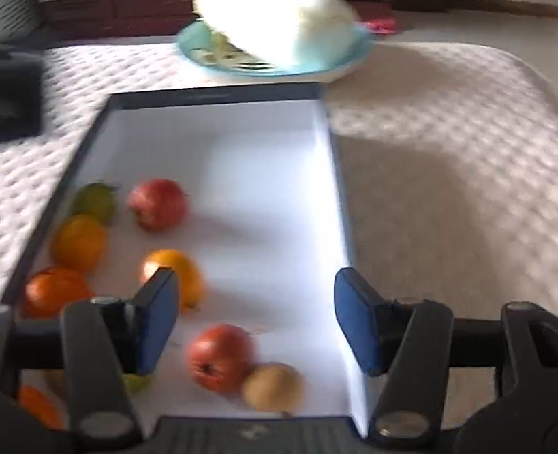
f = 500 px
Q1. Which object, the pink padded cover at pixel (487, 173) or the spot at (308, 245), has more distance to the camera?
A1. The pink padded cover at pixel (487, 173).

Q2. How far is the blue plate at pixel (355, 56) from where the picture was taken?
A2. 45.1 centimetres.

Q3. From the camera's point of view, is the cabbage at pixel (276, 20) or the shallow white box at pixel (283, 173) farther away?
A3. The cabbage.

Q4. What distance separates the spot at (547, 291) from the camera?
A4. 26.9 centimetres.

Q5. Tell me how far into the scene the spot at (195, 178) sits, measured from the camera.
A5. 35.9 centimetres.

